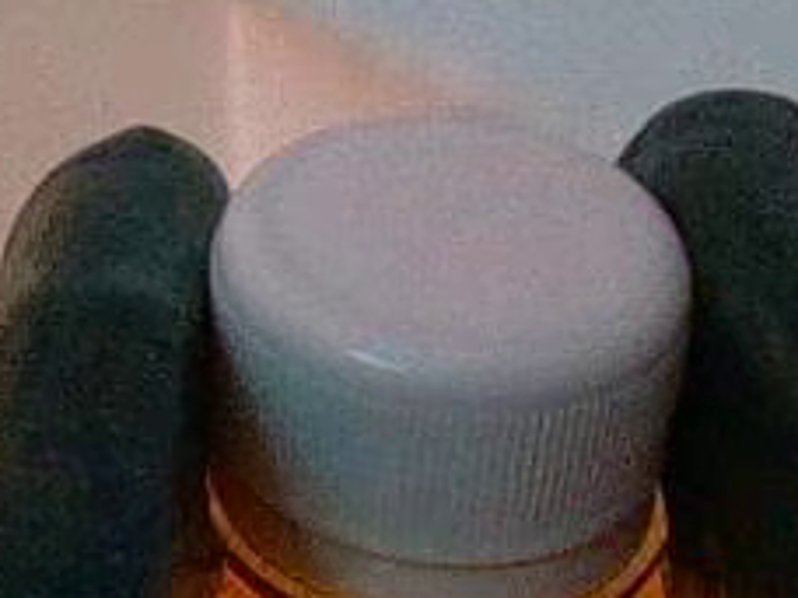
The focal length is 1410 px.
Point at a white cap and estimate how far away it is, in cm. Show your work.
Pixel: (453, 295)
Opposite edges: (229, 368), (680, 368)
Size in pixels = 680 - 229 = 451 px
Physical size ≈ 2.5 cm
Distance = focal length · physical size / size in pixels = 1410 · 2.5 / 451 = 7.8 cm
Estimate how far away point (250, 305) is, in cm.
7.7
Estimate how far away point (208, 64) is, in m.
0.37
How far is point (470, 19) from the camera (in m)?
0.20
